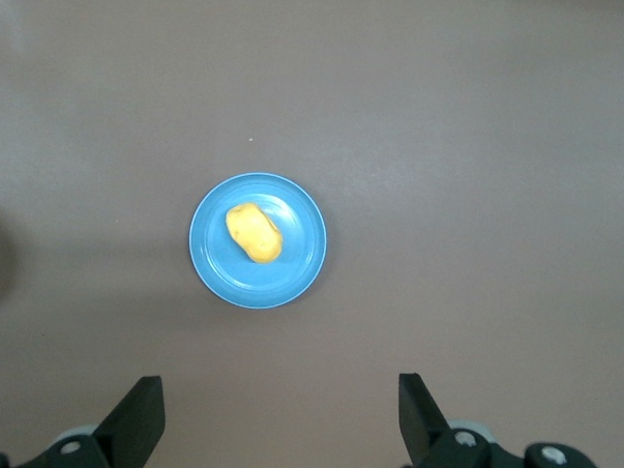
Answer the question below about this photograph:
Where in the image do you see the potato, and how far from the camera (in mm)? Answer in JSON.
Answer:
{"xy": [254, 234], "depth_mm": 543}

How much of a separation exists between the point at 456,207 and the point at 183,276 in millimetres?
425

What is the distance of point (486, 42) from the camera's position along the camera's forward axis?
591 millimetres

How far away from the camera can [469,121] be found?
1.963ft

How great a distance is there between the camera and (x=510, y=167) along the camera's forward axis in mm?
607

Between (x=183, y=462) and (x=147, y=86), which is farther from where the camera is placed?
(x=183, y=462)

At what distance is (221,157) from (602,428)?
743 mm

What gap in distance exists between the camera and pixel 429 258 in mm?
612

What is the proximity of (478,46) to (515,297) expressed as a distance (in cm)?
38.5

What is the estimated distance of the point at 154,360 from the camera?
60.5 centimetres

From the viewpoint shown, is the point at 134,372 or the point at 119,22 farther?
the point at 134,372

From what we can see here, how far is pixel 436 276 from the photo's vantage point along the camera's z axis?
0.615 metres

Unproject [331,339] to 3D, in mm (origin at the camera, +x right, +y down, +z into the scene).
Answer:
(30, 162, 615)

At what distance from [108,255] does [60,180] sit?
0.127 m

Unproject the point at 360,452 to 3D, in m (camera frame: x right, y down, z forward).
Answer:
(0.077, 0.349, 0.633)

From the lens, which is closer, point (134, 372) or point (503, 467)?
point (503, 467)

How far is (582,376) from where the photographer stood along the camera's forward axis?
64.0 cm

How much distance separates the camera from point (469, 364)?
2.064 ft
